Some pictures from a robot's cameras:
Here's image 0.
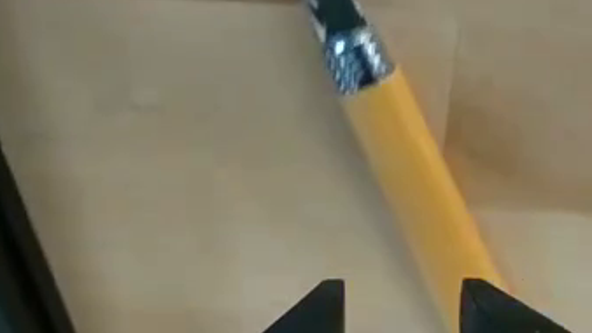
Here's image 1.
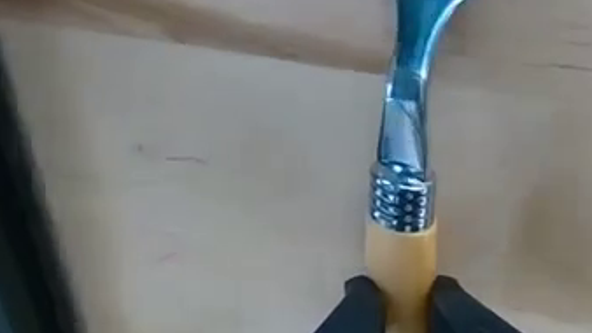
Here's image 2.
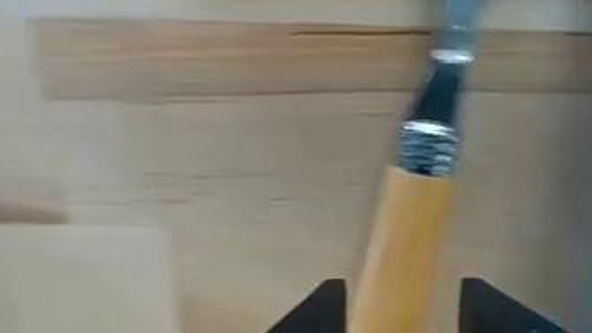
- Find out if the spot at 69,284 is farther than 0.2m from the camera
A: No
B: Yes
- A
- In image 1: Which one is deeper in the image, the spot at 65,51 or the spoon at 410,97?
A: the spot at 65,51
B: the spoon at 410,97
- A
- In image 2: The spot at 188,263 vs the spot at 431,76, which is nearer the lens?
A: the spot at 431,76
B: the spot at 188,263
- A
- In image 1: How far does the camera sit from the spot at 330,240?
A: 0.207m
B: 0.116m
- B
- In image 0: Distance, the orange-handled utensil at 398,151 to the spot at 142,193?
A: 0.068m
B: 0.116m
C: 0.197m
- A
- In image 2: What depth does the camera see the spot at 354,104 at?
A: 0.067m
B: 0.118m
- B
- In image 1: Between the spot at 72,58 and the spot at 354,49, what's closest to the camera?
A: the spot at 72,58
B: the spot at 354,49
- B
